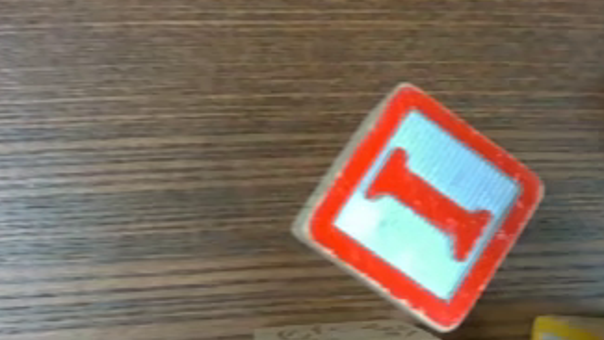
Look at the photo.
(1) Along the viewing direction, how far away is the spot at <231, 84>? Use a full sentence.
Solution: Along the camera's viewing axis, the spot at <231, 84> is 0.127 m out.
(2) What's the distance to the spot at <155, 275> from the camera position? Use a full sentence.
Solution: From the lens, the spot at <155, 275> is about 0.122 m away.
(3) Which lies at the greater depth: the spot at <391, 121> or the spot at <67, 233>? Use a full sentence.
Solution: Depth comparison of the spot at <391, 121> and the spot at <67, 233>: the farther is the spot at <67, 233>.
